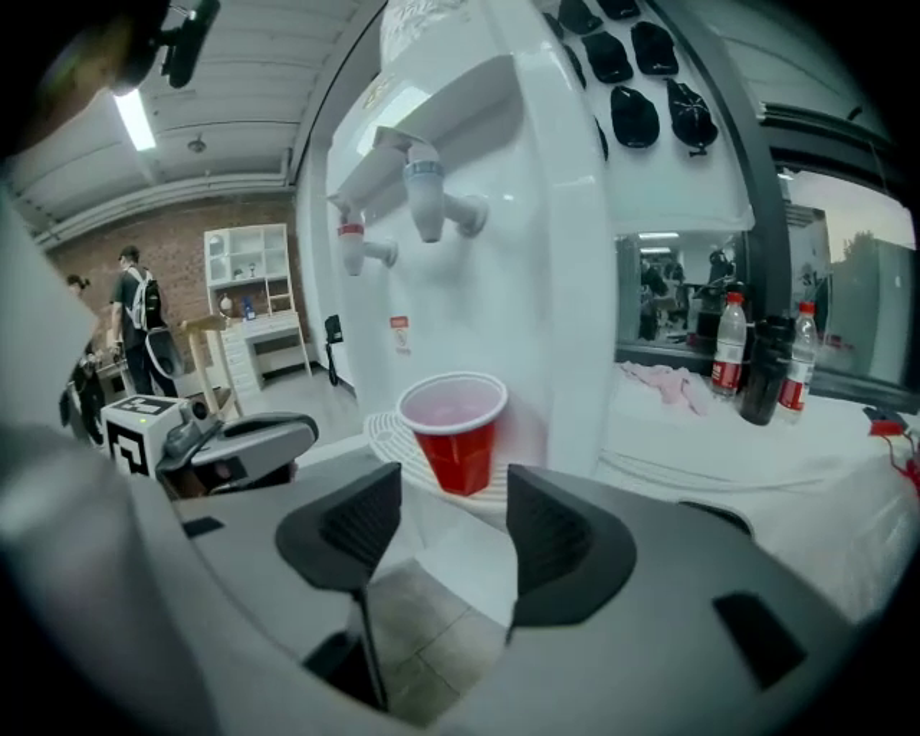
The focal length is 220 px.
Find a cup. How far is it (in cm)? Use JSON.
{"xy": [457, 433], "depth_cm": 11.7}
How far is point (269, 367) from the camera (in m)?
2.28
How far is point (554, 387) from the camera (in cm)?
11.8
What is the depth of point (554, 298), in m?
0.10
